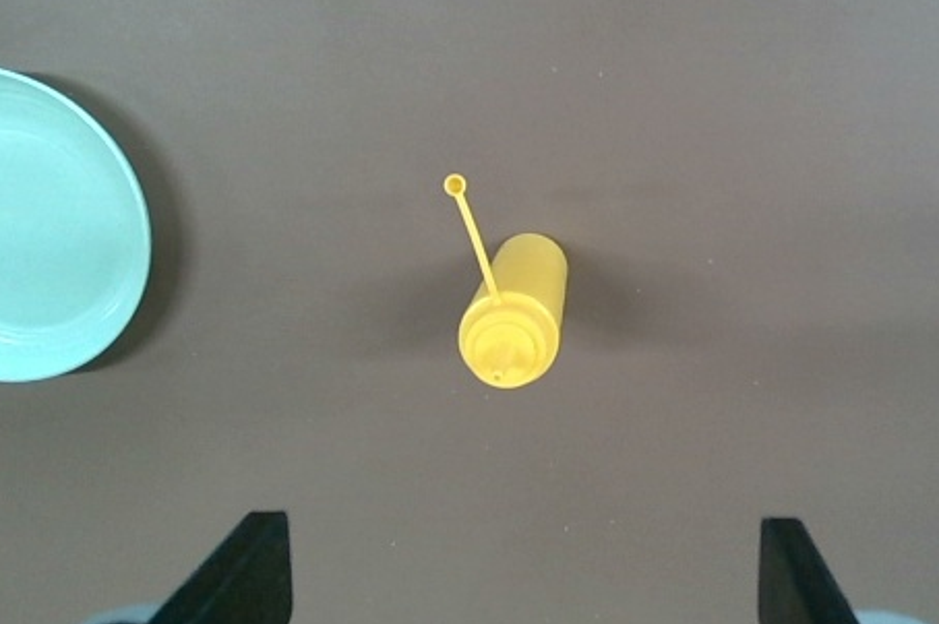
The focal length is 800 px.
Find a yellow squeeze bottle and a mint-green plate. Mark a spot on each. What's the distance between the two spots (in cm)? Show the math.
Yellow squeeze bottle: pixel (511, 317), depth ≈ 36.6 cm
Mint-green plate: pixel (34, 230), depth ≈ 50.7 cm
Offset across the image ≈ 32.1 cm
Depth offset = 50.7 - 36.6 = 14.1 cm
Distance = √(offset across the image² + depth offset²) = √(32.1² + 14.1²) = 35.1 cm
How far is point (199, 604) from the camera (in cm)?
11.7
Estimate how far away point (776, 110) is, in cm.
48.7
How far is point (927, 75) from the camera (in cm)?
48.2
